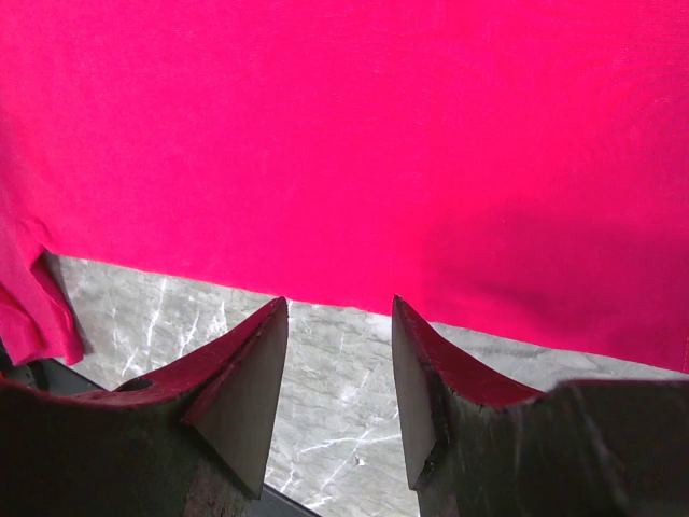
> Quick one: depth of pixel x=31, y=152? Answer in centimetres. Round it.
Pixel x=31, y=152 sits about 27 centimetres away.
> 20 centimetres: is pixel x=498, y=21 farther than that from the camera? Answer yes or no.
no
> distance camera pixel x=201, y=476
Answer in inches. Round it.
Approximately 3 inches.
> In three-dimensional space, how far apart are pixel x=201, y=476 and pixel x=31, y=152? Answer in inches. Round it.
Approximately 12 inches.
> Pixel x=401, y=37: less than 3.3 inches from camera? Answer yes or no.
no
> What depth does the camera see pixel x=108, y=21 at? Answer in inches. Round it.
The camera is 8 inches from pixel x=108, y=21.
